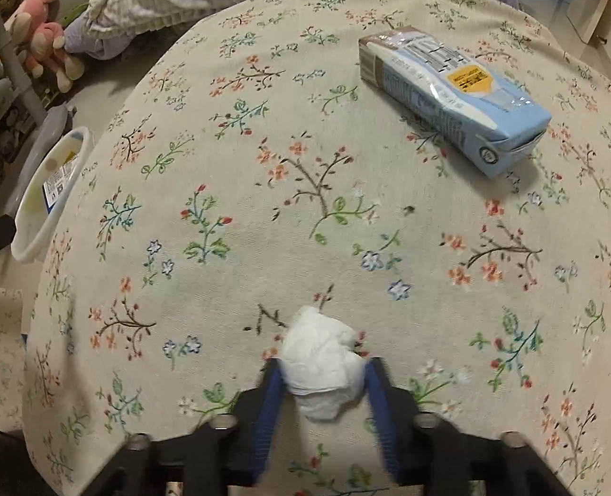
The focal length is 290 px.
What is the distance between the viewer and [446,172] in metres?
0.143

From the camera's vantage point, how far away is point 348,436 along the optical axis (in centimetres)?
10.5

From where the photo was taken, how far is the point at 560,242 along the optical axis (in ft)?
0.391

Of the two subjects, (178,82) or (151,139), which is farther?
(178,82)

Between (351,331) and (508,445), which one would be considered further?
(351,331)

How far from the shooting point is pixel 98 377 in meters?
0.135

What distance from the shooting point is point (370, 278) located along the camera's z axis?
0.424 feet

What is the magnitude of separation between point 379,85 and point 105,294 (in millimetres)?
221

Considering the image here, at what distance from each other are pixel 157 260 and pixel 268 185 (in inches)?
2.98

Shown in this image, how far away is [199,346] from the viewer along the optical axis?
132 mm

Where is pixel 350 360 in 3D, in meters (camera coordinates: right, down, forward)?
(0.017, 0.043, 0.105)

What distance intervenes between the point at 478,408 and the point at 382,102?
18.3cm

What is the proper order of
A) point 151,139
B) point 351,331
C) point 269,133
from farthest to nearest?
1. point 151,139
2. point 269,133
3. point 351,331

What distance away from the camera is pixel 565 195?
12.9cm

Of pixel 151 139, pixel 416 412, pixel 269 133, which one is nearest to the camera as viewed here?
pixel 416 412

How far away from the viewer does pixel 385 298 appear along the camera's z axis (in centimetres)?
12.5

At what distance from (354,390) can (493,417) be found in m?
0.069

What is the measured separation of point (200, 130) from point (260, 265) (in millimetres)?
115

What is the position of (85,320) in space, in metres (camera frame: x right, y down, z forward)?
(-0.149, 0.041, 0.151)

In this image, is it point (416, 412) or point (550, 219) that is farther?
point (550, 219)

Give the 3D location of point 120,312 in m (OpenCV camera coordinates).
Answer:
(-0.111, 0.034, 0.146)

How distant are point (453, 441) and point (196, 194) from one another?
0.561ft

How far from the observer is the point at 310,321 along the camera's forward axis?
117mm
